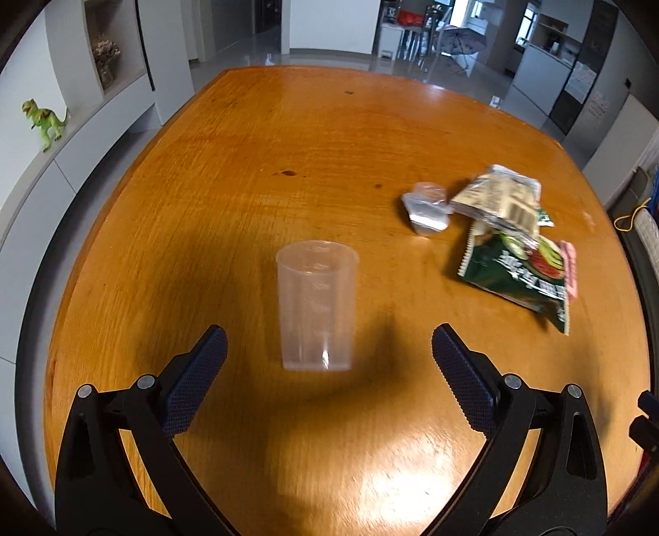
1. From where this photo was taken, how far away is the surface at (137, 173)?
Looks like 18.9 centimetres.
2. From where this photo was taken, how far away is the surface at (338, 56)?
Looks like 173.5 centimetres.
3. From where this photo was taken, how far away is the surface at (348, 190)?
Looks like 19.0 centimetres.
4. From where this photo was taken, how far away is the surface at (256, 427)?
Looks like 10.7 centimetres.
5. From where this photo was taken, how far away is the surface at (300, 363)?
Looks like 12.3 centimetres.
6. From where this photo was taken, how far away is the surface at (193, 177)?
Looks like 18.7 centimetres.
